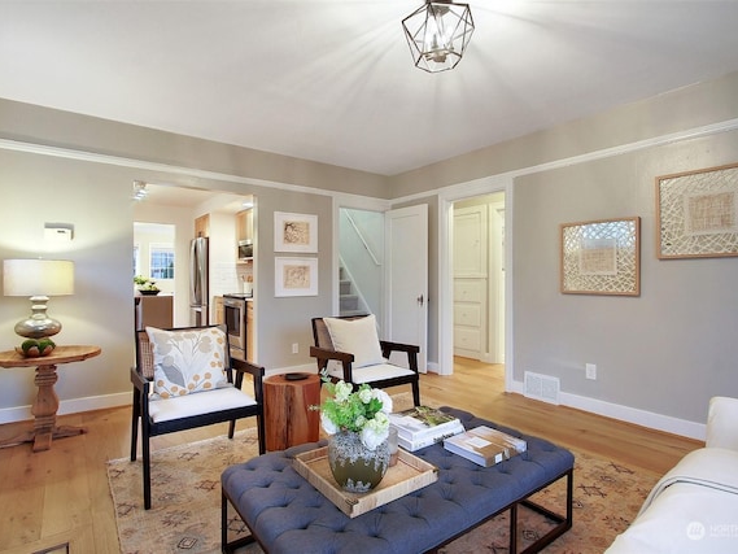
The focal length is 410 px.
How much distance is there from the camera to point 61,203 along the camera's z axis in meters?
3.35

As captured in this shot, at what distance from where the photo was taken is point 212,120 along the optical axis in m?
3.53

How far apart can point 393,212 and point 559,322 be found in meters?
2.47

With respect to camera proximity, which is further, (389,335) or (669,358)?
(389,335)

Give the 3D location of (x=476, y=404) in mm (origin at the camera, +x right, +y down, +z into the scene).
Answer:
(975, 1152, 3688)

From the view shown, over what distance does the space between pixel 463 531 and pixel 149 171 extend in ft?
12.5

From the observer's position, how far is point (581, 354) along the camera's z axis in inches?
139

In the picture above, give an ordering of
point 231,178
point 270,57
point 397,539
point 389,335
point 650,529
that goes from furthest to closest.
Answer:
point 389,335 → point 231,178 → point 270,57 → point 397,539 → point 650,529

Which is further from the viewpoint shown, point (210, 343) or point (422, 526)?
point (210, 343)

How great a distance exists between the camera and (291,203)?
4621 mm

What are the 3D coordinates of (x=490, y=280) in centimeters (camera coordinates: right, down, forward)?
(170, 5, 569)

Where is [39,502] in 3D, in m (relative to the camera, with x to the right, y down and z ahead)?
(-1.68, 1.15, 2.06)

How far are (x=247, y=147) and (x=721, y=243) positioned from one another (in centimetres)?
413

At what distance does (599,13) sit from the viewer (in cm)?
213

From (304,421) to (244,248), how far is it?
4087mm

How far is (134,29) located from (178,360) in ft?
6.20

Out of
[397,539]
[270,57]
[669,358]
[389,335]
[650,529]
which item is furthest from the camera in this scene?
[389,335]

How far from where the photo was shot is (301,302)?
4.69m

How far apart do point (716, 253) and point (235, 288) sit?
624 centimetres

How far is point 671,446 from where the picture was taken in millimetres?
2760

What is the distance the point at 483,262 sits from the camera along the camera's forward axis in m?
5.77

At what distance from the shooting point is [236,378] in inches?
109

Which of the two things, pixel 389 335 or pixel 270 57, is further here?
pixel 389 335
